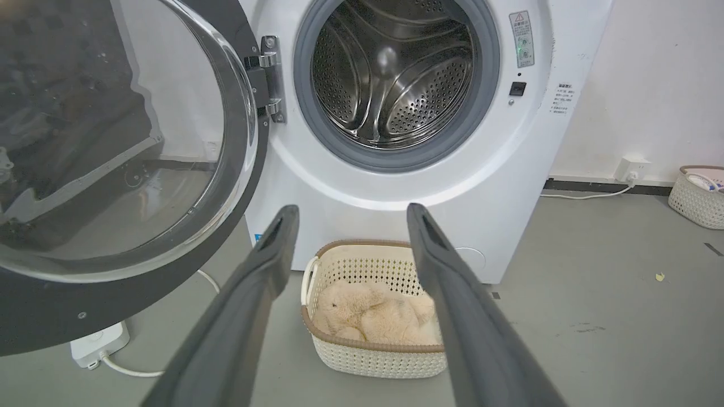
depth reading for the surface at (539, 182): 52 centimetres
viewer distance to the surface at (95, 383): 49 centimetres
distance from the surface at (636, 124) to the surface at (119, 254): 148 centimetres
